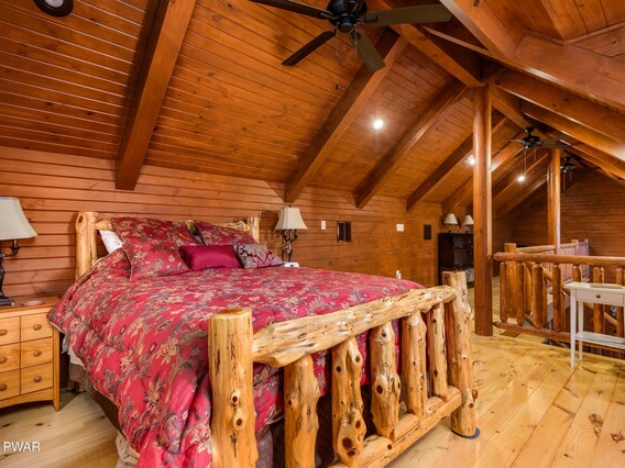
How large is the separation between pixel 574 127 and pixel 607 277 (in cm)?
646

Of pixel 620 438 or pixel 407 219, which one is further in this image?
pixel 407 219

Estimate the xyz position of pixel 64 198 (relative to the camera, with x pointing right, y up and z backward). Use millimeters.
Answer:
(-2022, 292, -2706)

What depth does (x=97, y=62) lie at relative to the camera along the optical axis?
7.79 ft

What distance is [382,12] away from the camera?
200 cm

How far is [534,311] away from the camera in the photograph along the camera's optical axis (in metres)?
3.31

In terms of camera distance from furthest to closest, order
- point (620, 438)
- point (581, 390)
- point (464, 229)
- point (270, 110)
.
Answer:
point (464, 229) > point (270, 110) > point (581, 390) > point (620, 438)

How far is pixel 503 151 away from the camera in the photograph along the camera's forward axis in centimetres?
619

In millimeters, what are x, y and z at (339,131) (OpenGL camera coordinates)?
(305, 1166, -3774)

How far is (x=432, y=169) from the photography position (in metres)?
5.87

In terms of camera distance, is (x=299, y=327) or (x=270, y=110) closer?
(x=299, y=327)

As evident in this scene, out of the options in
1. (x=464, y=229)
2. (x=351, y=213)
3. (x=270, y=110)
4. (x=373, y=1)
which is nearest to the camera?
(x=373, y=1)

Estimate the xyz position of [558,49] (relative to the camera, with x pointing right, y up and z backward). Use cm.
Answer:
(168, 126, -229)

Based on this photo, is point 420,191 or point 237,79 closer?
point 237,79

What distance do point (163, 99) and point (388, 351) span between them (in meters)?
2.57

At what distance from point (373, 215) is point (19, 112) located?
4509mm

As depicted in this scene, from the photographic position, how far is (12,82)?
227 cm

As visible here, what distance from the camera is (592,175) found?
823cm

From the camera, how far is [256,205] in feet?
13.3

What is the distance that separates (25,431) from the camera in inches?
75.2

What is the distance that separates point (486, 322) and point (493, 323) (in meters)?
0.20

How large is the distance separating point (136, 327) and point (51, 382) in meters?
1.39

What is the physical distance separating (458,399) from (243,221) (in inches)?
108
